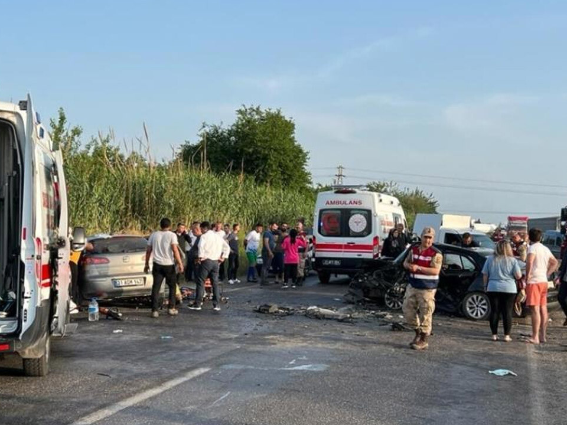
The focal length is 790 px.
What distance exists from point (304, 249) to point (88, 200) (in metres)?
6.70

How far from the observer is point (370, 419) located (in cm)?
671

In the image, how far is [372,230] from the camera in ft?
73.9

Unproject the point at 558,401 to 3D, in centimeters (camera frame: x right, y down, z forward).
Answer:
(269, 186, 774)

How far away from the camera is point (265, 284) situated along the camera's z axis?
2208cm

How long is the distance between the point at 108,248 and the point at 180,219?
1312cm

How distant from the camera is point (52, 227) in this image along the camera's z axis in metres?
8.71

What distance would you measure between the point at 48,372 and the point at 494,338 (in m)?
6.71

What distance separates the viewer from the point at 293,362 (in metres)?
9.55

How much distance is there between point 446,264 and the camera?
14870mm

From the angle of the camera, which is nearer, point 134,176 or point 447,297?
point 447,297

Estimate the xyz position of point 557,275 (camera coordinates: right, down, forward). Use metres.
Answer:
(5.33, 1.22, 15.34)

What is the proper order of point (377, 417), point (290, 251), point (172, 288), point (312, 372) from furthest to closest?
point (290, 251)
point (172, 288)
point (312, 372)
point (377, 417)

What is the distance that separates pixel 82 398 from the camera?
731cm

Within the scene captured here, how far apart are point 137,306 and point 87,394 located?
26.7ft

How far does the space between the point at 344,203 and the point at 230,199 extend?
27.4 feet

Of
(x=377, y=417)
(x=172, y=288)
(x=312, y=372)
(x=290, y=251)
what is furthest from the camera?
(x=290, y=251)

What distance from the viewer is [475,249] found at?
15425mm

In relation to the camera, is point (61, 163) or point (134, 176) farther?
point (134, 176)

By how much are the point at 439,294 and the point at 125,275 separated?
19.4ft

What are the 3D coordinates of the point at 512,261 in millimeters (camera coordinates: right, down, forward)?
(3452, 735, 11909)

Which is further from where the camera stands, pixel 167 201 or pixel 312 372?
pixel 167 201

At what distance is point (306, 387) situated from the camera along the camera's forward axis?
8039 millimetres
